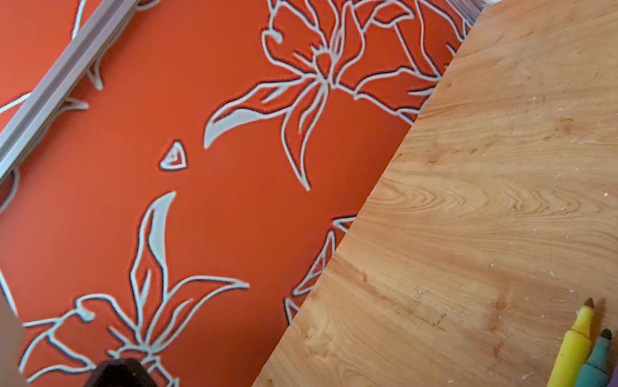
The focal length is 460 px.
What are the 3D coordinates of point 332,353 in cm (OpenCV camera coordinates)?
(2.6, 16.9, 53.4)

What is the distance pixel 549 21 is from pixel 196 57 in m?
0.461

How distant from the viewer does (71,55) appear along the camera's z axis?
573mm

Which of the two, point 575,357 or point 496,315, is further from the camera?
point 496,315

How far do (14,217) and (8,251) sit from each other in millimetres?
40

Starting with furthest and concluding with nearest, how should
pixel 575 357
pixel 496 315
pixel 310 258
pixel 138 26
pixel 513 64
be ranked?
pixel 310 258
pixel 138 26
pixel 513 64
pixel 496 315
pixel 575 357

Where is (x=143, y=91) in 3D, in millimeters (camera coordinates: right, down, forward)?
(-225, -130, 624)

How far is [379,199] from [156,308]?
34.1 cm

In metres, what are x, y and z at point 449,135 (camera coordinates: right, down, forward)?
(0.182, -0.072, 0.602)

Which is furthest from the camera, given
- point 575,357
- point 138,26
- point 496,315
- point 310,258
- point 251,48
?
point 310,258

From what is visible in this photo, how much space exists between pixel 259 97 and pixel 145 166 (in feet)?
0.613

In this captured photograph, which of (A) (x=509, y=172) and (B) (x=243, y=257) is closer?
(A) (x=509, y=172)

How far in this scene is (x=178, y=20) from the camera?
24.98 inches

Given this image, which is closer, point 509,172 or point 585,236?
point 585,236

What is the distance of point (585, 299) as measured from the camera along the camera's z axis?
32.0 cm

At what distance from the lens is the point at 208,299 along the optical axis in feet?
2.200

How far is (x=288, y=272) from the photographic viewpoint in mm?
711

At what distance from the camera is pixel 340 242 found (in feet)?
2.423

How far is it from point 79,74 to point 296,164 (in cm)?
31.3

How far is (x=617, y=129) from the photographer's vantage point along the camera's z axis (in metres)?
0.382

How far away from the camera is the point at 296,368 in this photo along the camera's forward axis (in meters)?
0.578

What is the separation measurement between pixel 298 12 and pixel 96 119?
32.4 cm

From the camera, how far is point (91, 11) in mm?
600
